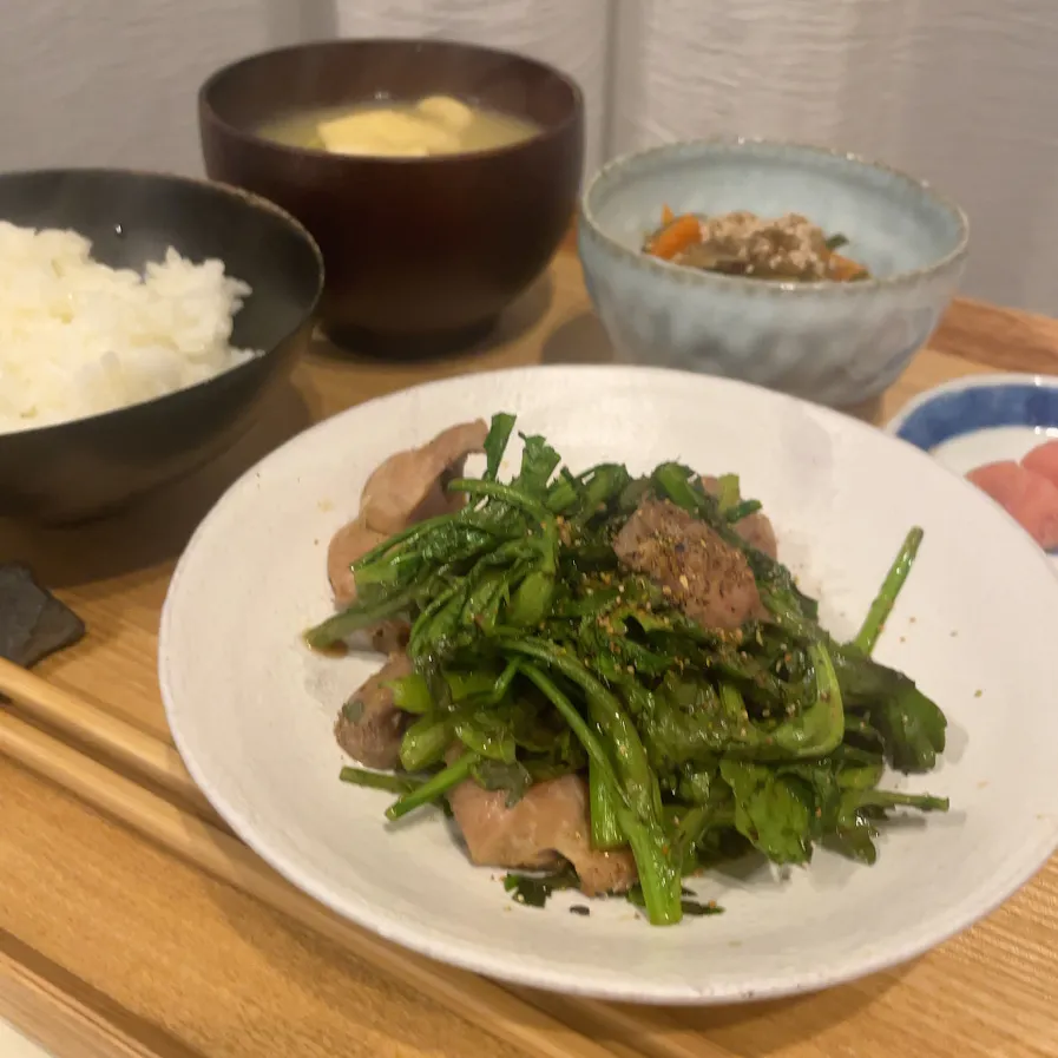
Prompt: What is the distance between the camera and the brown lacquer bowl @ (407, 207)?
Response: 19 inches

Prompt: Tell me how far into the scene the cooked meat piece @ (540, 832) sits, measured from the camera.
Response: 14 inches

Prompt: So which is further, the teal ceramic bowl @ (774, 313) or the spot at (599, 655)?
Response: the teal ceramic bowl @ (774, 313)

Prompt: The spot at (851, 672) is it farther from camera than the spot at (132, 313)? (yes/no)
Response: no

Prompt: Between the spot at (132, 313) and the cooked meat piece @ (540, 832), how far is it?
Response: 8 inches

